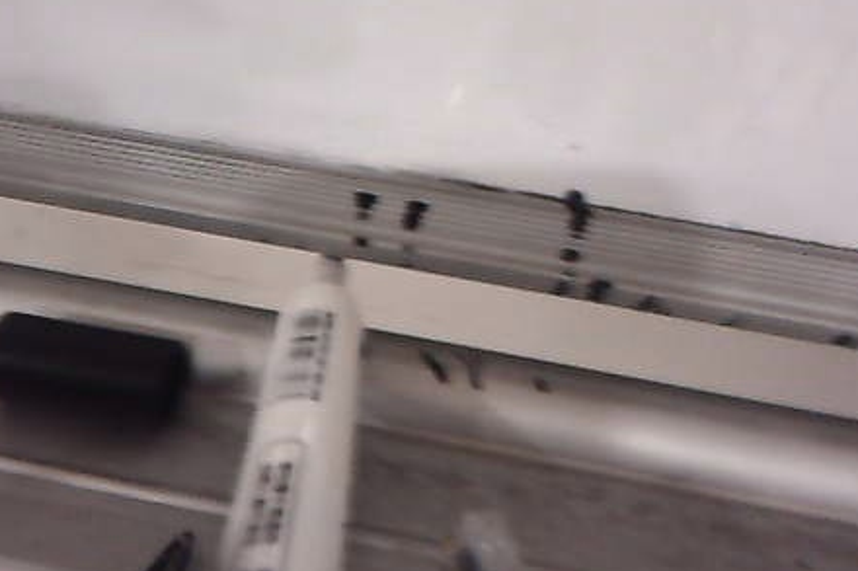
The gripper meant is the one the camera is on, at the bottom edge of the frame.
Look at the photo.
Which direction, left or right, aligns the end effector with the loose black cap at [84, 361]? left
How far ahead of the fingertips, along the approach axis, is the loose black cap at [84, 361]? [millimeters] 52 millimeters
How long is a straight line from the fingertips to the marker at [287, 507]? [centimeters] 0.7 centimeters
